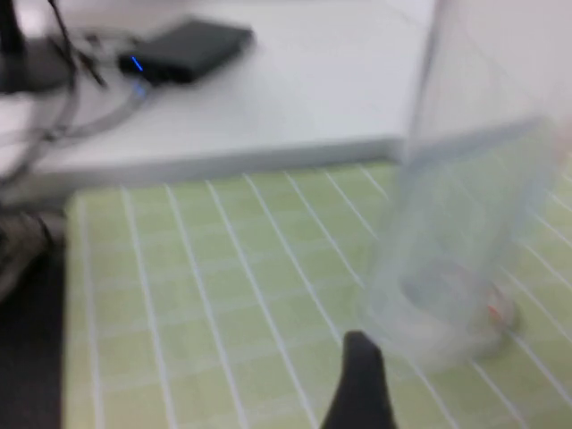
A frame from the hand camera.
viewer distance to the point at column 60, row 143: 53.0 centimeters.
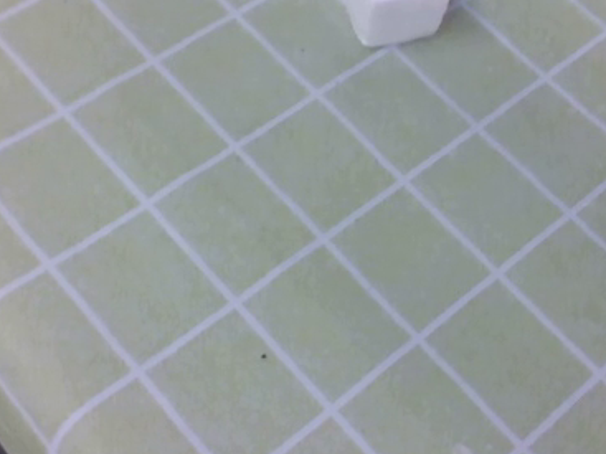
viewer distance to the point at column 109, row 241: 34.6 centimeters.
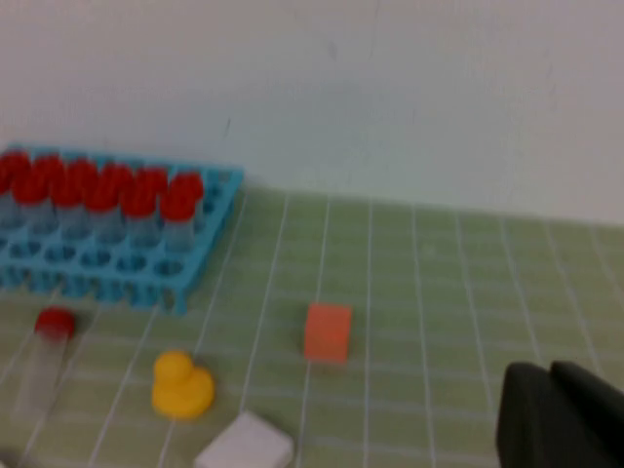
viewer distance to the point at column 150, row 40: 60.6 centimeters.
